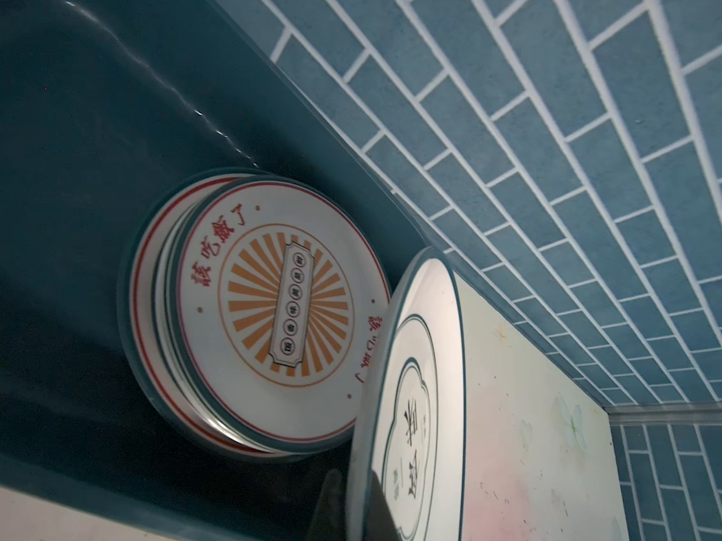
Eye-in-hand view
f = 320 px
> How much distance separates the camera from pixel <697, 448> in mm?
Pixel <697, 448> sits about 650 mm away.
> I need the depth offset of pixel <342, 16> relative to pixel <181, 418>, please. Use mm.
Just about 133 mm.
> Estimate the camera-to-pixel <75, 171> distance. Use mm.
About 195 mm from the camera.
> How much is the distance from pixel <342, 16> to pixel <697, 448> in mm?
Estimated: 957 mm.
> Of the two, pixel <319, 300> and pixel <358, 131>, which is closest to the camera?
That's pixel <319, 300>.
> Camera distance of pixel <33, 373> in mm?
152 mm or so.
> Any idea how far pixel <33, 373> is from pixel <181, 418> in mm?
Just about 75 mm.
